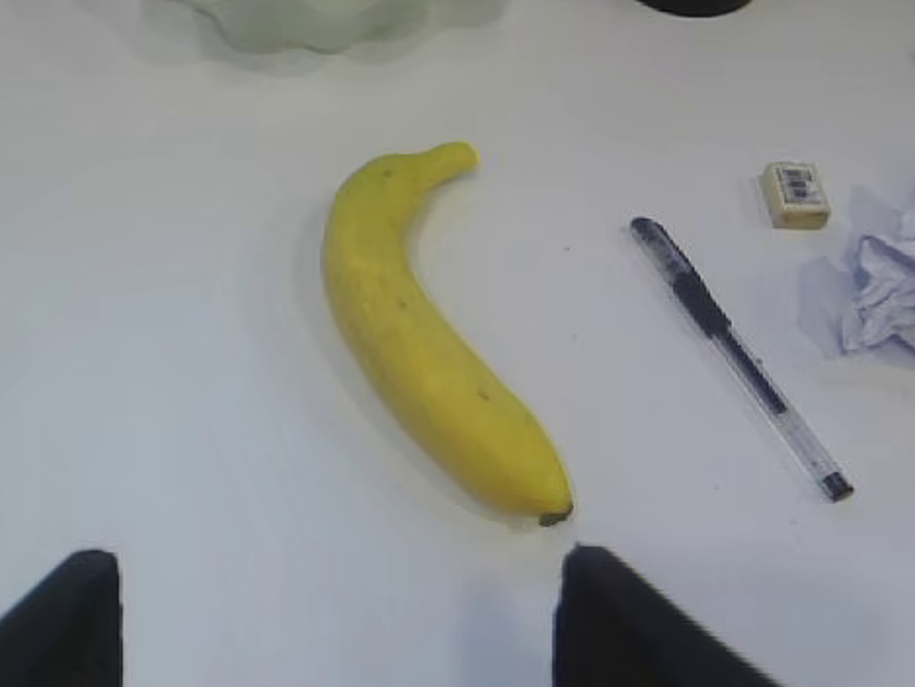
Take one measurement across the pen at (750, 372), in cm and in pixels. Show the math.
True size: about 14.9 cm
Edges: (639, 218), (841, 498)
Size in the image = sqrt((841 - 639)^2 + (498 - 218)^2) = 345 px
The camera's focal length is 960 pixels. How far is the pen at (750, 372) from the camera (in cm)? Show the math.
Depth = focal length * true size / size in the image = 960 * 14.9 / 345 = 41.5 cm
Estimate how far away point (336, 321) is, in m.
0.408
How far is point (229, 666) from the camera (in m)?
0.336
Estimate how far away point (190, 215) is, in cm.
46.2
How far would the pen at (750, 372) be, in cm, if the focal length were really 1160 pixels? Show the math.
Depth = focal length * true size / size in the image = 1160 * 14.9 / 345 = 50.1 cm
